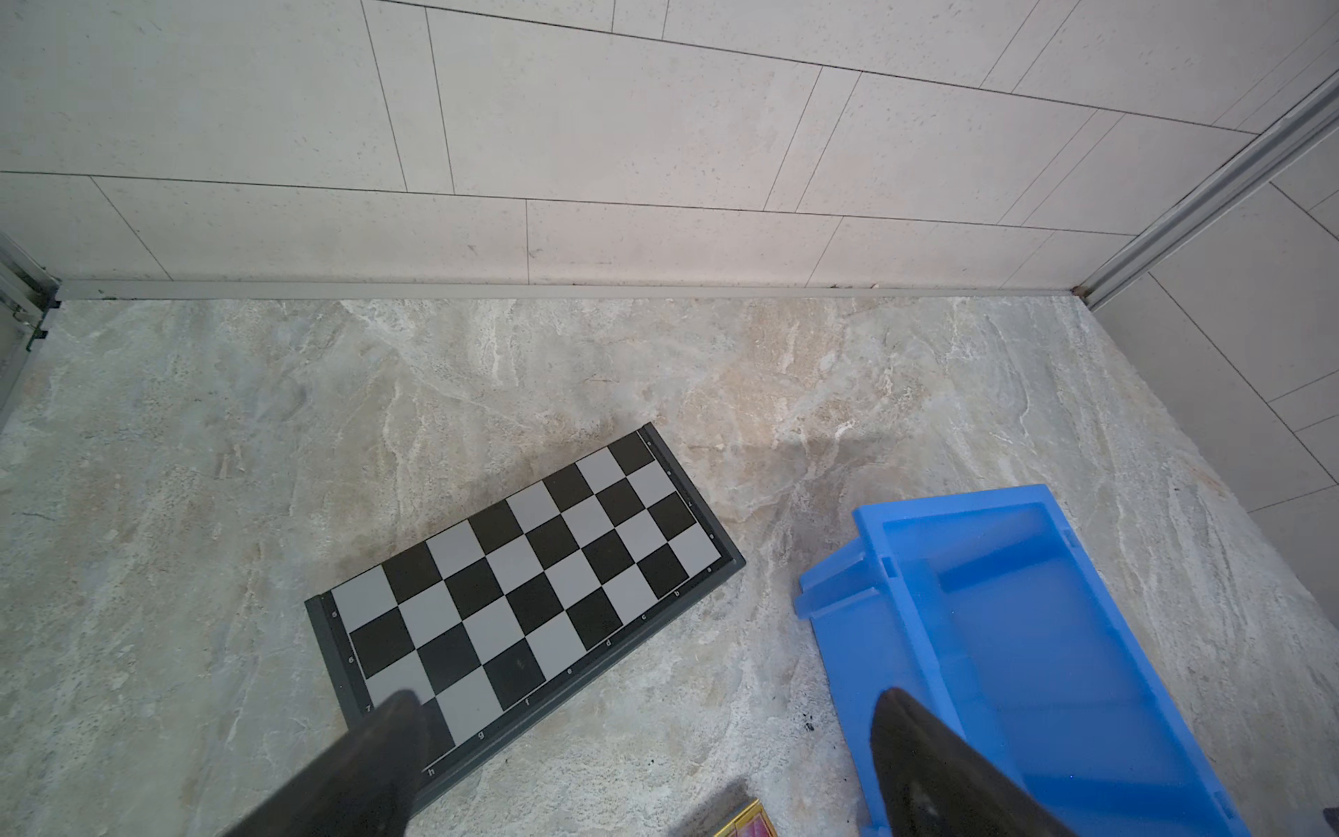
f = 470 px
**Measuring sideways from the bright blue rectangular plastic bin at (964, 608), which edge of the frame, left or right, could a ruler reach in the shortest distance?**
right

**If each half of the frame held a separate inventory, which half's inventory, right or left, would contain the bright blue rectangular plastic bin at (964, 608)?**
right

